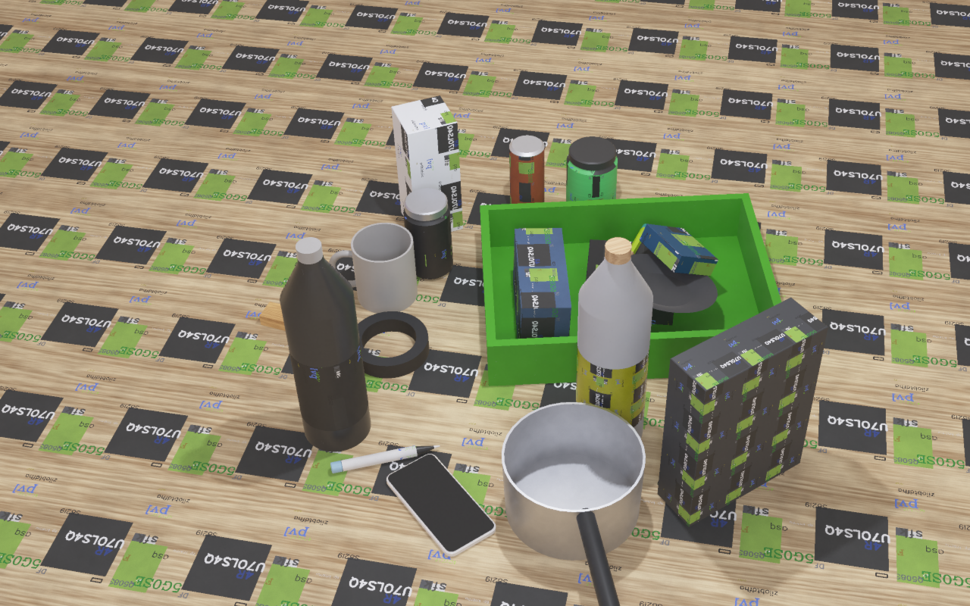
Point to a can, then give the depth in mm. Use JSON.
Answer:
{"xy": [527, 170], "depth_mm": 1912}

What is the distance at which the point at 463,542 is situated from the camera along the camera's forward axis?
1.53 metres

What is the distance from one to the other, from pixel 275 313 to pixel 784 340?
745 millimetres

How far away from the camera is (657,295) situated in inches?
69.36

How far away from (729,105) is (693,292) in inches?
21.69

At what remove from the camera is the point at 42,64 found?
2.37 m

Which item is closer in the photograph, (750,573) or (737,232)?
(750,573)

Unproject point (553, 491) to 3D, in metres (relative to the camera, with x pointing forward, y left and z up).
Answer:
(1.589, -0.085, -0.235)

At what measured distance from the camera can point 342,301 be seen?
4.948 feet

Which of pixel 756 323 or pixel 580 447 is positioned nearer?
pixel 756 323

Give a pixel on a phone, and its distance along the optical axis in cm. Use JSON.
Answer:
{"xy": [441, 504], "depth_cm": 157.5}

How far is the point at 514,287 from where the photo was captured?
6.066 ft

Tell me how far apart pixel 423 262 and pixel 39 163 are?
0.73 metres

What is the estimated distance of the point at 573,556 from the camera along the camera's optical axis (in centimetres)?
151.2

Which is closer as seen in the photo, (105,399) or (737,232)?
(105,399)

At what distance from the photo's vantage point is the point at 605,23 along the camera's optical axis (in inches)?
95.24

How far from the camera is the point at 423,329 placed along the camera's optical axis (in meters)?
1.78

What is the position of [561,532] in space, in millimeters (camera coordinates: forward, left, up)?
(1482, -89, -266)

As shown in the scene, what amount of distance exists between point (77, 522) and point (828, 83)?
4.750 ft
